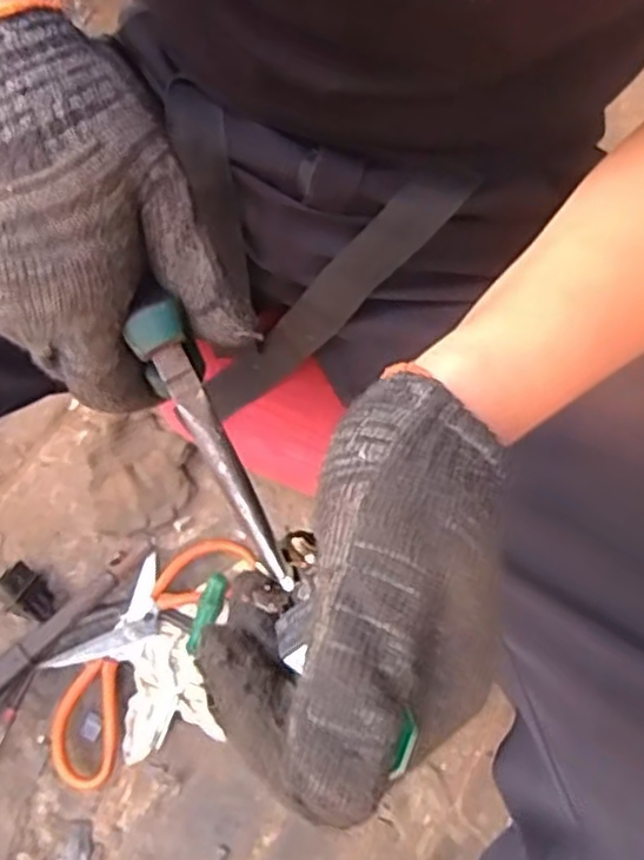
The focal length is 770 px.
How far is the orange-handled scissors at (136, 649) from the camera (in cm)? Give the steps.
Edges: (243, 541), (64, 785)
Actual size across the view ≈ 26.1 cm
Apparent size = √((243 - 64)² + (785 - 541)²) = 303 px
Depth = focal length · actual size / apparent size = 770 · 26.1 / 303 = 66.3 cm
